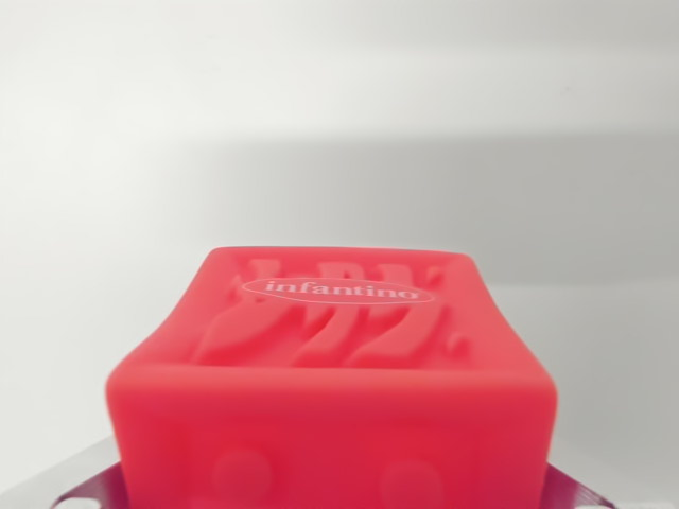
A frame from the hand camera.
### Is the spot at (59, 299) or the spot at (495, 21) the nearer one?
It's the spot at (495, 21).

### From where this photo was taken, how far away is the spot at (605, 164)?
I'd estimate 8.2 inches.

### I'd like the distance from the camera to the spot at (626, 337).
Roughly 9.0 inches.

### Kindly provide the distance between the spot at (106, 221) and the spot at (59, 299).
About 1.6 inches apart.

